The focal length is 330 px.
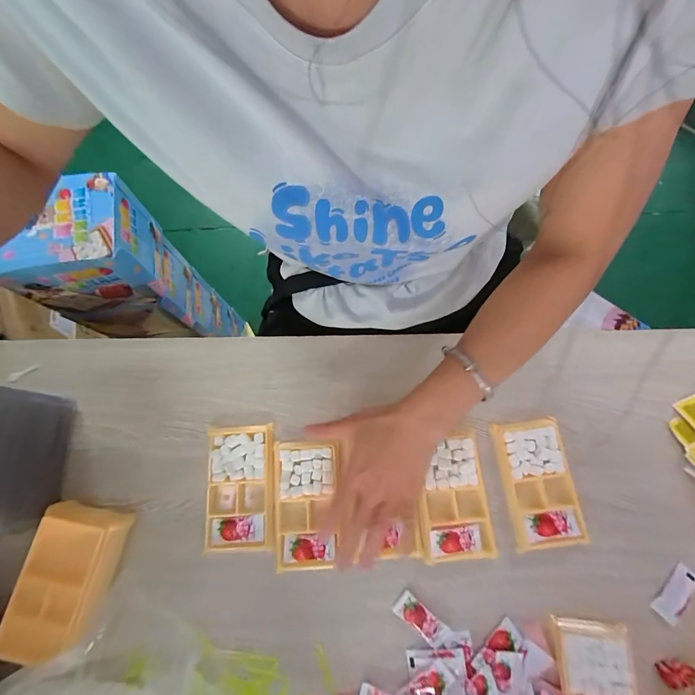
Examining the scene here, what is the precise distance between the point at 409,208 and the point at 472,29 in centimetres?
9.1

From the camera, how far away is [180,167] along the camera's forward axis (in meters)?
0.212

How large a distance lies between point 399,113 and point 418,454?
284 mm

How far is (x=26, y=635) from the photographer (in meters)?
0.320

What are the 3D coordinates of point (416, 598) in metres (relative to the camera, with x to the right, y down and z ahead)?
(0.074, 0.270, 0.359)

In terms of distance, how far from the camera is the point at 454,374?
1.035ft

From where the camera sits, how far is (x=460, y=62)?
0.175m

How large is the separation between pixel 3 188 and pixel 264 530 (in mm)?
408

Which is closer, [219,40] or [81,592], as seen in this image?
[219,40]

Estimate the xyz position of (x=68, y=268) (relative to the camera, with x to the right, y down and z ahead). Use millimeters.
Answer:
(-380, -107, 455)

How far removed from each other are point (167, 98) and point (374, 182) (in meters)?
0.125

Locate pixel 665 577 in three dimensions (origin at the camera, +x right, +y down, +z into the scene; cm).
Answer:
(34.5, 24.9, 36.2)

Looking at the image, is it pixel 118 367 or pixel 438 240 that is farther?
pixel 118 367

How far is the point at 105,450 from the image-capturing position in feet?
1.334

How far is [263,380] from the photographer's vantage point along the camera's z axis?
42.4 cm

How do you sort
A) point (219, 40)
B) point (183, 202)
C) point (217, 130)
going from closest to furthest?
point (219, 40) → point (217, 130) → point (183, 202)

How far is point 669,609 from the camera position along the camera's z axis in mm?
355

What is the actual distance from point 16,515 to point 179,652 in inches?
8.49

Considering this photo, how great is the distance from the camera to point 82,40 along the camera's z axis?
0.557 feet

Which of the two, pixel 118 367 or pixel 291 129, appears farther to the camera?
pixel 118 367

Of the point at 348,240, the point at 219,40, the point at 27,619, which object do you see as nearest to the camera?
the point at 219,40

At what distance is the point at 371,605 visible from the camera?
36.9 centimetres

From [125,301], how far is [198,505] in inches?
13.97
